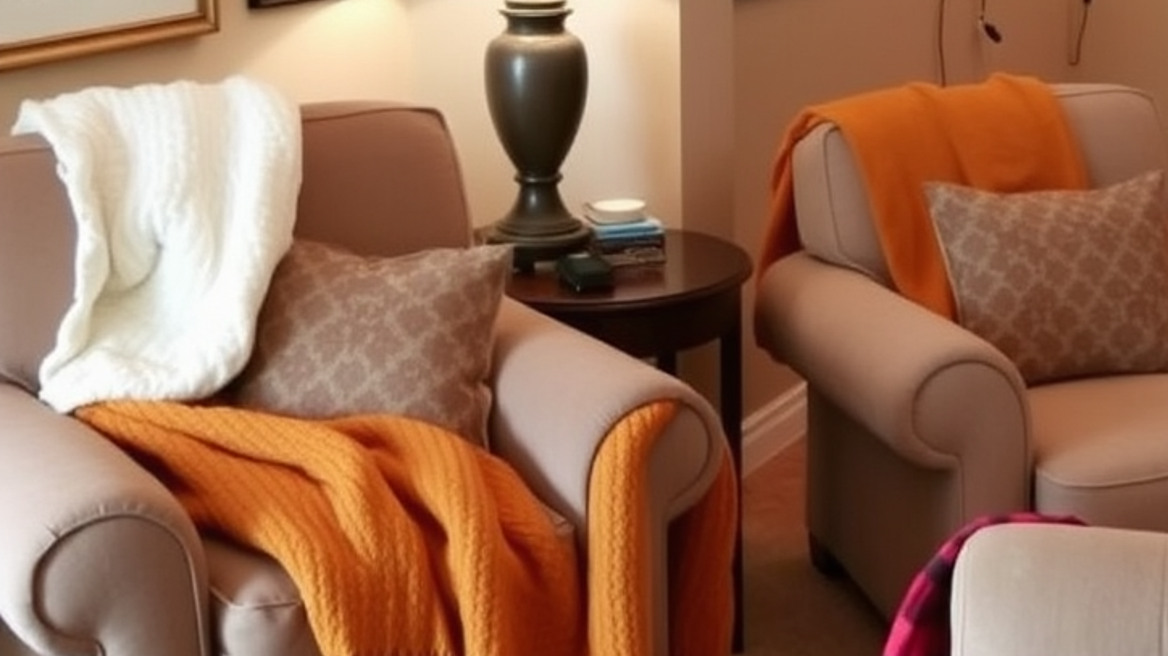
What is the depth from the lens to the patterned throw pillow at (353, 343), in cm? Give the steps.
Edge pixels: (229, 388), (491, 388)
Real span across the line of sight: about 34.1 cm
Span in pixels = 491 - 229 = 262 px
Focal length: about 2170 px
Distance from the camera = focal length * real span / span in pixels = 2170 * 34.1 / 262 = 282.4 cm
